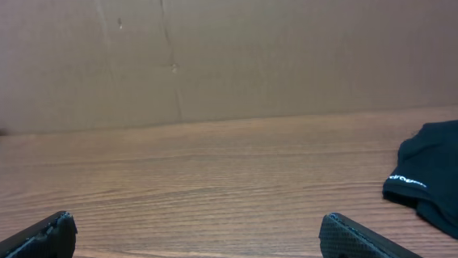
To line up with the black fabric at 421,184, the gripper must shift right.
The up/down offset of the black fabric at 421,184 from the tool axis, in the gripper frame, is 0.129 m down.
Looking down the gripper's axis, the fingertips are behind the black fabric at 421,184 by 0.201 m.
